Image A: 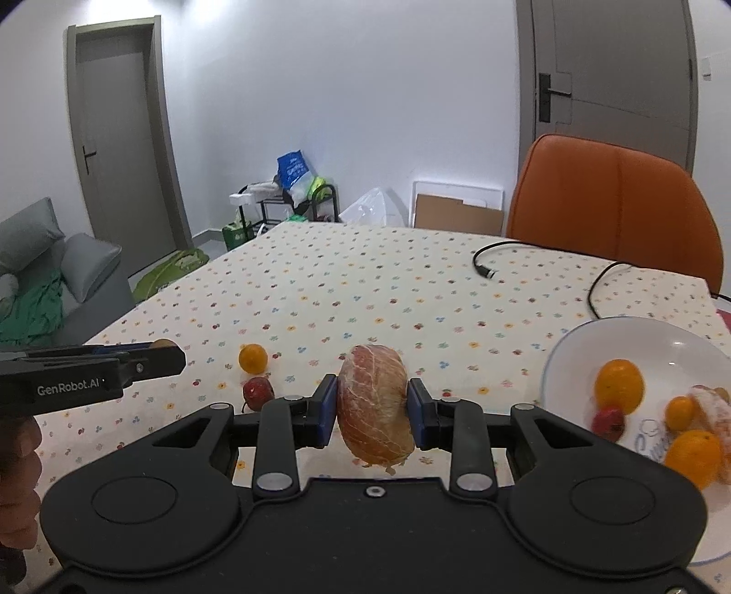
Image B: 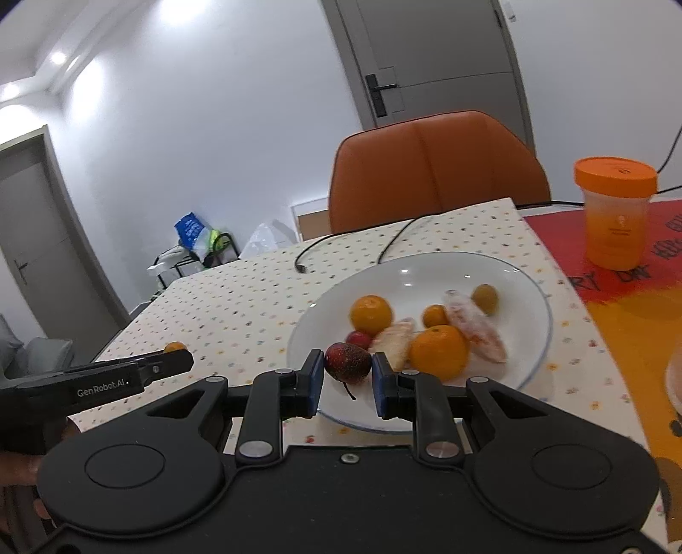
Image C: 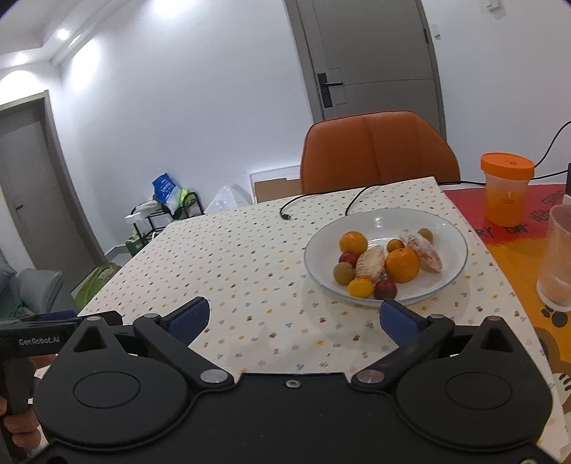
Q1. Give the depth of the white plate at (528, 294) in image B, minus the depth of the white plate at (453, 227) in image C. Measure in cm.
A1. -8

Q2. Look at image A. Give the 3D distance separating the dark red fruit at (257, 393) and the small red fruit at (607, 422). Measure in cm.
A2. 22

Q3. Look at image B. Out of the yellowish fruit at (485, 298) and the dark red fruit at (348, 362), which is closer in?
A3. dark red fruit

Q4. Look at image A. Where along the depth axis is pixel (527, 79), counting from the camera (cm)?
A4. 116

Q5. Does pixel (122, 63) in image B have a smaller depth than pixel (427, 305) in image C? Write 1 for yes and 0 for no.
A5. 0

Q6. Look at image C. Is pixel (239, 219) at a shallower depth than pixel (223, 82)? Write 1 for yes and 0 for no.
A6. 1

